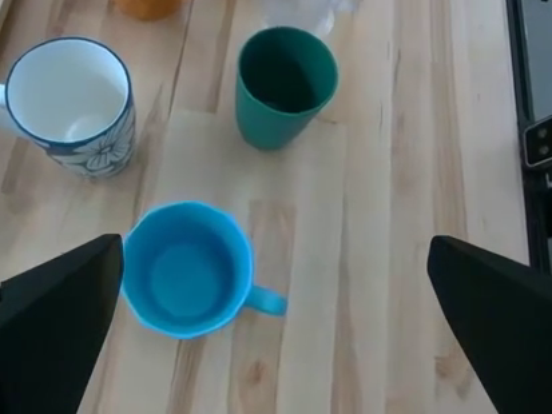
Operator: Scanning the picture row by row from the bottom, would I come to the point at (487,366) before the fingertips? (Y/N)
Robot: Y.
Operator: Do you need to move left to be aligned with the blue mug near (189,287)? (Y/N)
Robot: Y.
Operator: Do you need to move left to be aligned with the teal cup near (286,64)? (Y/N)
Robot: N.
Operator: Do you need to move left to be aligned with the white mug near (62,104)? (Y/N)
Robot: Y.
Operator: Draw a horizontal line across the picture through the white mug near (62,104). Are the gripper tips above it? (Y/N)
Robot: N.
